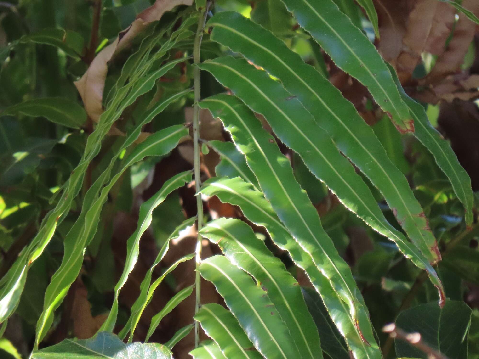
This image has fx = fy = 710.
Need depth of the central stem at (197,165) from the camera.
approx. 22.8 inches
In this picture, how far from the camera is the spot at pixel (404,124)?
approx. 21.2 inches
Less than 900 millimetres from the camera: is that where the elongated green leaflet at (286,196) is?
yes
